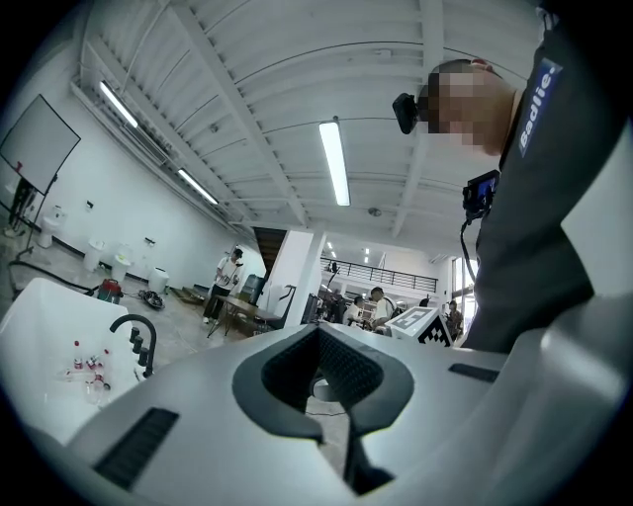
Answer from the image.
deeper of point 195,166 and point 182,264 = Point 182,264
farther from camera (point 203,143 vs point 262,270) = Point 262,270
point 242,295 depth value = 4.1 meters
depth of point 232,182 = 3.0 meters
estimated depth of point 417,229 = 2.8 meters
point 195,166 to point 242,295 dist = 3.6 meters
